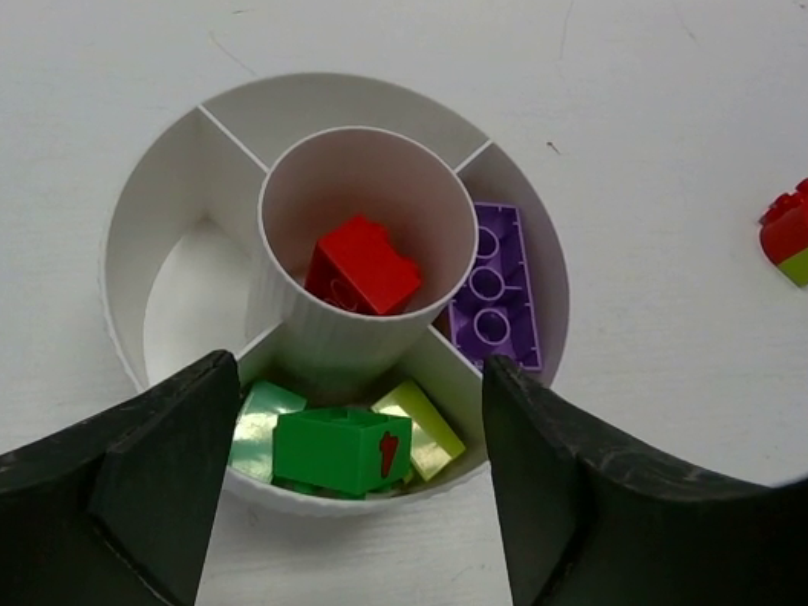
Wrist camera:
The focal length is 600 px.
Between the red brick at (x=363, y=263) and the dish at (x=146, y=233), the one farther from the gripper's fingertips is the dish.
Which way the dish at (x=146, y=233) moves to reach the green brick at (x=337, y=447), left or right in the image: right.
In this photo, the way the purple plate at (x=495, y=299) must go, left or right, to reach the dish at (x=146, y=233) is left.
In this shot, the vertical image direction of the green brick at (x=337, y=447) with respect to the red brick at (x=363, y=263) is down.
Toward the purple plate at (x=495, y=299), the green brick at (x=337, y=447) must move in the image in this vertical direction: up.
